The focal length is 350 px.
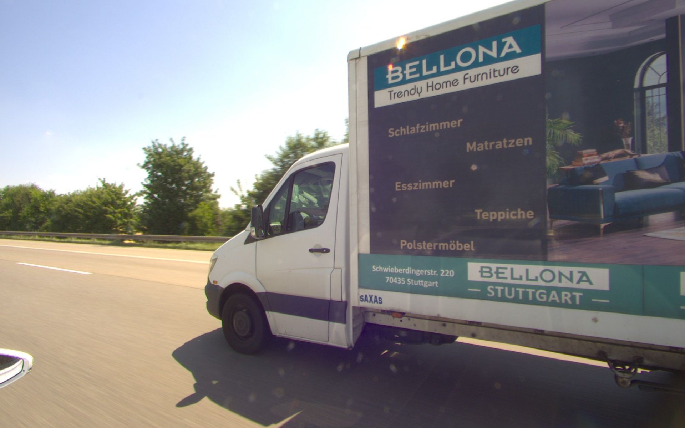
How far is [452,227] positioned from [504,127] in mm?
777

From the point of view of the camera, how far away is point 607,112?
220 centimetres

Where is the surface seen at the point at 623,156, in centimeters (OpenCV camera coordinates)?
(173, -38, 216)

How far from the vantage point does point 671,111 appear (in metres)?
2.03

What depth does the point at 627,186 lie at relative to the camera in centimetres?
213

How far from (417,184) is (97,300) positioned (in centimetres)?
699

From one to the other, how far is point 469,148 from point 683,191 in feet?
4.02

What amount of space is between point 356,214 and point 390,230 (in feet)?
1.16

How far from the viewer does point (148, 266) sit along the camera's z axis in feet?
41.0

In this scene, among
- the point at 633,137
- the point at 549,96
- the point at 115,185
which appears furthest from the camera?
the point at 115,185

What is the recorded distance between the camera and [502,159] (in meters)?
2.49

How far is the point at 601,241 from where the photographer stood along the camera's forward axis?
2.19m

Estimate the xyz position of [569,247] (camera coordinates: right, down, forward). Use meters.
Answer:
(1.47, 0.17, 2.28)

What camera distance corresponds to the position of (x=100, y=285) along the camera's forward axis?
8.65m

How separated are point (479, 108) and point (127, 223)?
36.8 metres

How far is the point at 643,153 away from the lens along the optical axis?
2107 millimetres

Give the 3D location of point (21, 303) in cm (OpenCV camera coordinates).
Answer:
(-615, 153, 670)

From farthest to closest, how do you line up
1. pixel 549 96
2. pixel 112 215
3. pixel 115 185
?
pixel 115 185 > pixel 112 215 > pixel 549 96

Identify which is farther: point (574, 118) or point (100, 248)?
point (100, 248)

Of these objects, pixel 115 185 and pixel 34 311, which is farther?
pixel 115 185

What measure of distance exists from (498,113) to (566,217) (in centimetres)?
82

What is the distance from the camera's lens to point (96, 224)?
32664 mm

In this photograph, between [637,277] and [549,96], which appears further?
[549,96]
